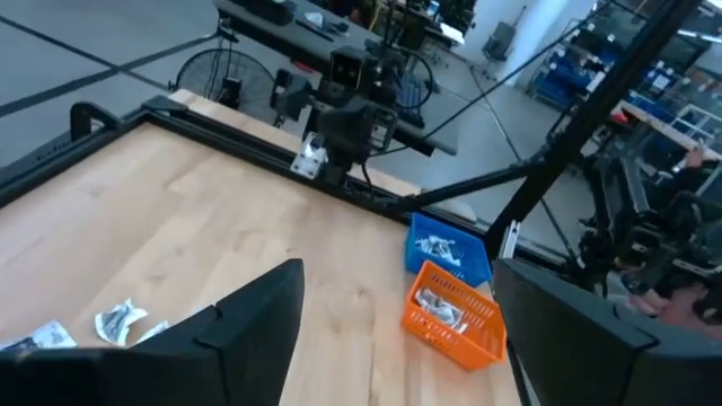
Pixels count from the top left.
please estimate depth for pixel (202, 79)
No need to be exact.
187 cm
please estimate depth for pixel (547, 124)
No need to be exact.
528 cm
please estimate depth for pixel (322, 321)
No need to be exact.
49 cm
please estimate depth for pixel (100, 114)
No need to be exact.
59 cm
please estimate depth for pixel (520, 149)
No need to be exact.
426 cm
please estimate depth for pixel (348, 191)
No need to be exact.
73 cm
